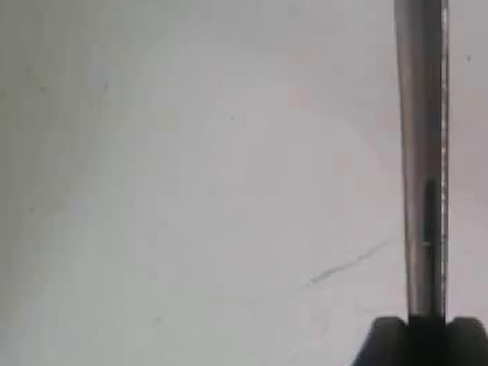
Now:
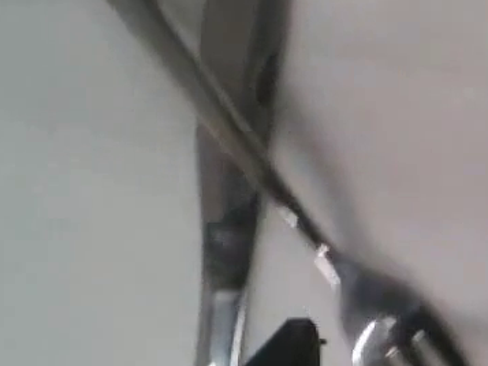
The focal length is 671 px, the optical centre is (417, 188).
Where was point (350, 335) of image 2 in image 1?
out of view
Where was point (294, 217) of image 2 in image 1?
out of view
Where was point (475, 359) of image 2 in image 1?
out of view
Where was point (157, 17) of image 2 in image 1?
out of view
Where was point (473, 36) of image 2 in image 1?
out of view
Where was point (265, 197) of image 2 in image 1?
out of view
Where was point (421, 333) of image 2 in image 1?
out of view
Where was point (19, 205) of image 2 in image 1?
out of view
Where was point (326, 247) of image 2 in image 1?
out of view
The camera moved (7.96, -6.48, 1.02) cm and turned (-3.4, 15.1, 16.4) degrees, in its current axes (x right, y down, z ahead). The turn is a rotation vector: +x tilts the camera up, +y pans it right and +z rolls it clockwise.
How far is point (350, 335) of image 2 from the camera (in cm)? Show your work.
Same point in image 1: out of view, so can't triangulate
Depth ≈ 16.5 cm
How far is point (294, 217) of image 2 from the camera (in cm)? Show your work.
Same point in image 1: out of view, so can't triangulate
Depth ≈ 16.0 cm
